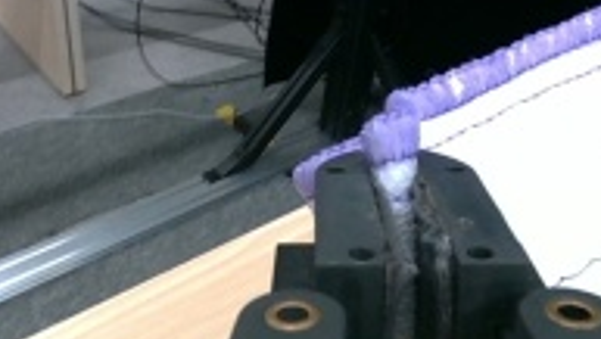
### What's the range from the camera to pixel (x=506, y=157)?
12.2 centimetres

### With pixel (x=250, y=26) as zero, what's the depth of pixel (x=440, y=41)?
-68.9 centimetres

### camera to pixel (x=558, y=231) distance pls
12.8 centimetres

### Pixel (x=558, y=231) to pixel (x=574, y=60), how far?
3.3 centimetres

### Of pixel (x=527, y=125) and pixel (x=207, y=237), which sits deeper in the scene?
Pixel (x=207, y=237)

